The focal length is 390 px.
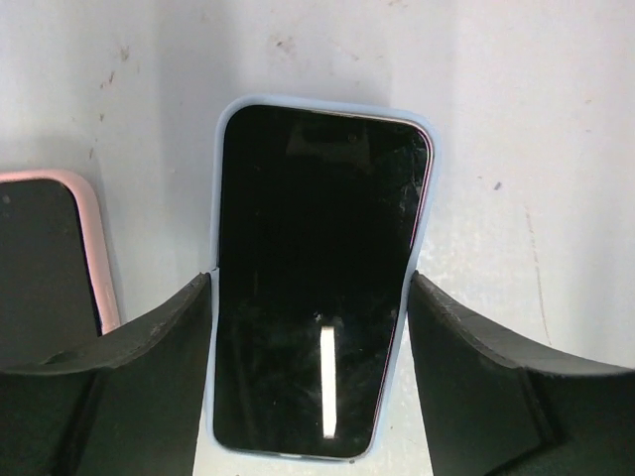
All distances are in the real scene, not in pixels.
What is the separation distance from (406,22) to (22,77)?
0.158 metres

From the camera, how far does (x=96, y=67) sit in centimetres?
15.7

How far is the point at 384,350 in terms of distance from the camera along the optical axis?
147mm

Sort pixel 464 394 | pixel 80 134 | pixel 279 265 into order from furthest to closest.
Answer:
pixel 80 134, pixel 279 265, pixel 464 394

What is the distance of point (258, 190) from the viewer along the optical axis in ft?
0.436

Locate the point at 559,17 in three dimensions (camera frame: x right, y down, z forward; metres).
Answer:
(0.100, -0.091, 0.161)

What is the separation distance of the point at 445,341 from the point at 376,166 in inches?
2.37

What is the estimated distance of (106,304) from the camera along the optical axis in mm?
156

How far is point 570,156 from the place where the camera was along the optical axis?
0.550 ft

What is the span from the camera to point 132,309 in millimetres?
169

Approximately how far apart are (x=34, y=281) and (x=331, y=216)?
0.118 m

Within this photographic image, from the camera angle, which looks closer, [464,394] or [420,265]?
[464,394]

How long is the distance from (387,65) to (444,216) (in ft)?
0.223

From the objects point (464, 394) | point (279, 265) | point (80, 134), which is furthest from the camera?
point (80, 134)

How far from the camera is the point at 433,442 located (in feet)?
0.402

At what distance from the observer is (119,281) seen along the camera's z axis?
168mm

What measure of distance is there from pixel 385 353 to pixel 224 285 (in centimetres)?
6.6

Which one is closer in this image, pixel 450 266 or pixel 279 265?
pixel 279 265

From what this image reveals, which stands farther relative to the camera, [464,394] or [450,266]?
[450,266]

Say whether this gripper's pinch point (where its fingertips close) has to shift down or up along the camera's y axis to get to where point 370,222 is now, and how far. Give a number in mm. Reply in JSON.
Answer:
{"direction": "up", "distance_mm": 23}

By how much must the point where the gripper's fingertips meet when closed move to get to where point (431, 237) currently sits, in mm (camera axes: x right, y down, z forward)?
(50, -17, 20)

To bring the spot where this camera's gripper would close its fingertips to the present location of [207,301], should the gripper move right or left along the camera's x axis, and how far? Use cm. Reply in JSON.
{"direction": "left", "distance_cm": 3.5}

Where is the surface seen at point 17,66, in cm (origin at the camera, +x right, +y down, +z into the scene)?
(-12.2, -6.8, 15.6)

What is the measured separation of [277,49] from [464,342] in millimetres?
133

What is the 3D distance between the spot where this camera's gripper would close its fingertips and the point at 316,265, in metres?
0.013

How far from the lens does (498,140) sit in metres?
0.166

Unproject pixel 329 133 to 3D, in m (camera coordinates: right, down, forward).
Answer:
(0.003, -0.034, 0.129)
